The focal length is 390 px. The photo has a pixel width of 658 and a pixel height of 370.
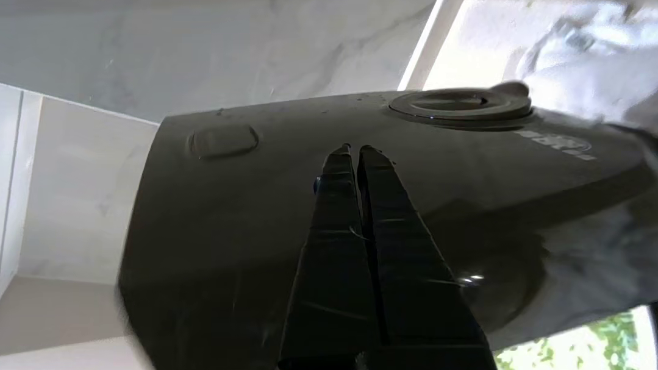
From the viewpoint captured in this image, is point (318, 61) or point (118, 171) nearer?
point (318, 61)

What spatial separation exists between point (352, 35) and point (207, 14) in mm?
248

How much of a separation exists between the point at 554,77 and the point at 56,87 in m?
0.697

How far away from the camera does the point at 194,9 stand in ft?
1.983

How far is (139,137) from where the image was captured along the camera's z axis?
44.02 inches

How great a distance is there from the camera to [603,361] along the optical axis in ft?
1.042

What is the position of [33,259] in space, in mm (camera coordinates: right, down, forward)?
(-901, 229, 1197)

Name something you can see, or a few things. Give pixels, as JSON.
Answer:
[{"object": "lid", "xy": [280, 200]}]

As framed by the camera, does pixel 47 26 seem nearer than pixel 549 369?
No

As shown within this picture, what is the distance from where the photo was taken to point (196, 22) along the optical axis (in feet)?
2.012

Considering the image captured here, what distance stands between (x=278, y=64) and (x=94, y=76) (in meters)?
0.289

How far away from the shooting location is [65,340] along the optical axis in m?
1.115

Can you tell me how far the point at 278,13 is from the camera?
0.642 m

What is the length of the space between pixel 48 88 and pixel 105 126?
524 mm

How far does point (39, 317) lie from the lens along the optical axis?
1.132m

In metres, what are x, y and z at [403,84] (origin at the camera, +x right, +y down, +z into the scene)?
(0.143, -0.194, 0.752)

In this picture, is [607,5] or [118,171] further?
[118,171]

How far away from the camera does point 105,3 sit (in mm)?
565
